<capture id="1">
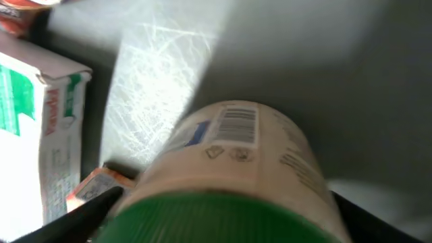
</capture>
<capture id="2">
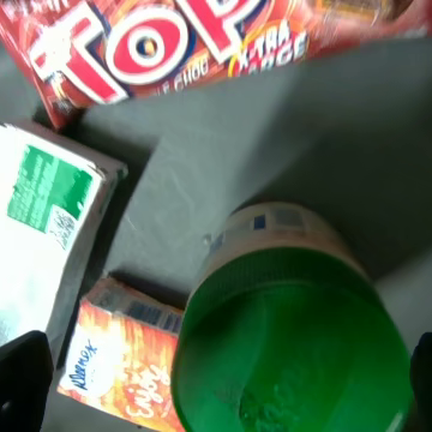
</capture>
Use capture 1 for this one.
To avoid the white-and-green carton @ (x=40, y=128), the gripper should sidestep right.
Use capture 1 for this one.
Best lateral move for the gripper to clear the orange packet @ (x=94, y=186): right.
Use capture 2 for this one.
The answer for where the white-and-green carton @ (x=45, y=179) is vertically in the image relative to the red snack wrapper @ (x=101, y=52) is down.
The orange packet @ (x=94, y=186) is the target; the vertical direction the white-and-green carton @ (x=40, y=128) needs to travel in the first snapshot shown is down.
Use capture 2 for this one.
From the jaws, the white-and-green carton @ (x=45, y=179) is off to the left as seen in the photo.
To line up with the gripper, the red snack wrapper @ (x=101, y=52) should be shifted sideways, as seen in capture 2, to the right.
